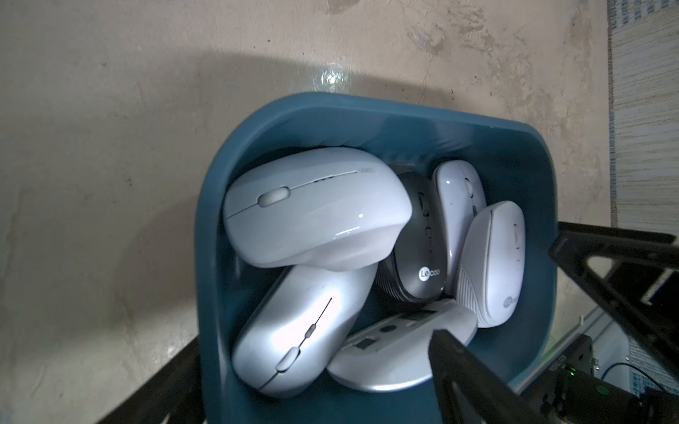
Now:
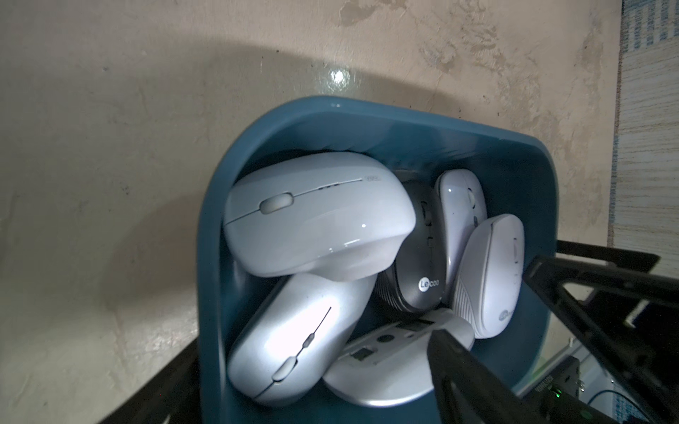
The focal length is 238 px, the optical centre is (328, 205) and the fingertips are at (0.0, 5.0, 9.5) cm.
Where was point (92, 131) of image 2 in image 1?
[94, 125]
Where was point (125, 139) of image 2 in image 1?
[125, 132]
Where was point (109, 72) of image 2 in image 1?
[106, 67]
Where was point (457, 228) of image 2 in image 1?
[456, 218]
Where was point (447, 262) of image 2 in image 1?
[447, 252]
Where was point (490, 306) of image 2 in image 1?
[494, 293]
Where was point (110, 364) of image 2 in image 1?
[123, 354]
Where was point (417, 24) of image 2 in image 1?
[404, 9]
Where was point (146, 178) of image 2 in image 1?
[148, 169]
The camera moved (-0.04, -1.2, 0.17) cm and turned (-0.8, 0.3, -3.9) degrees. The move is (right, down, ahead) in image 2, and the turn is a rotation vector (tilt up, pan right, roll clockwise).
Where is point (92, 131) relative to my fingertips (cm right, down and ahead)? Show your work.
Match in image 1: (94, 125)
Lens distortion: small
With the camera's turn undone = (94, 125) rotated by (0.8, -0.3, 3.9) degrees = (96, 105)
Parallax in y = 105 - 131 = -26 px
Pixels from centre = 105 - 205 = -100 px
Depth = (focal length * move down - pixels from centre * move ahead) / parallax = (238 * (-1.2) - (-100) * 0.17) / (-26) = (-285.6 - (-17)) / (-26) = -268.6 / (-26) = 10.3 cm
Right of the camera ≈ -10.2 cm
Down from the camera ≈ -3.0 cm
From the fingertips = (right, down, depth) - fingertips = (-10.2, -3.0, 10.3) - (0.0, 5.0, 9.5) = (-10.2, -8.0, 0.8) cm
Between the fingers? no
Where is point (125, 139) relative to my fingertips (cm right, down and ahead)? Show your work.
Match in image 1: (125, 132)
Lens distortion: small
With the camera's turn undone = (125, 132) rotated by (0.8, -0.3, 3.9) degrees = (127, 114)
Parallax in y = 114 - 139 = -25 px
Pixels from centre = 114 - 205 = -91 px
Depth = (focal length * move down - pixels from centre * move ahead) / parallax = (238 * (-1.2) - (-91) * 0.17) / (-25) = (-285.6 - (-15.47)) / (-25) = -270.13 / (-25) = 10.8 cm
Right of the camera ≈ -9.2 cm
Down from the camera ≈ -2.8 cm
From the fingertips = (right, down, depth) - fingertips = (-9.2, -2.8, 10.8) - (0.0, 5.0, 9.5) = (-9.2, -7.8, 1.3) cm
Between the fingers? no
